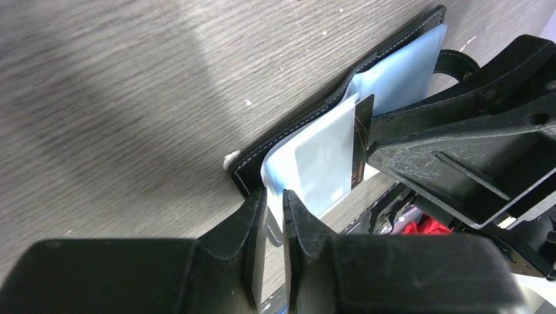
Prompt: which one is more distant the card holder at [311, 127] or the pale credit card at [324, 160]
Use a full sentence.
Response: Of the card holder at [311, 127] and the pale credit card at [324, 160], the one sitting further away is the pale credit card.

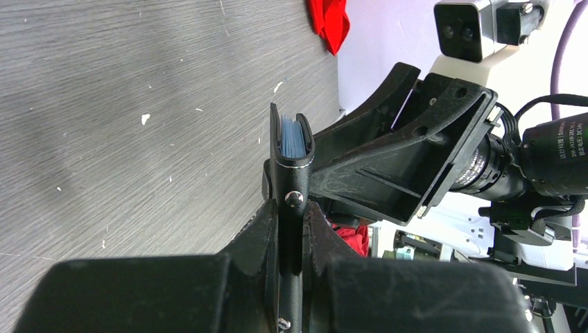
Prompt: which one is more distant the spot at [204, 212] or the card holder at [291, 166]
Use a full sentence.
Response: Of the spot at [204, 212] and the card holder at [291, 166], the one sitting further away is the spot at [204, 212].

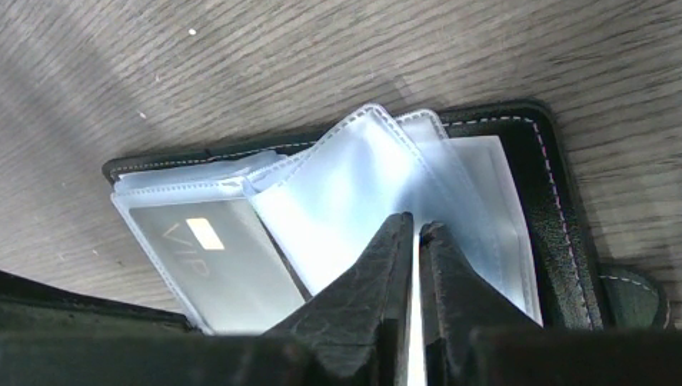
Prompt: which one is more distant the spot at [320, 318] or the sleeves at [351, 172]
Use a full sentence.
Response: Of the spot at [320, 318] and the sleeves at [351, 172], the one sitting further away is the sleeves at [351, 172].

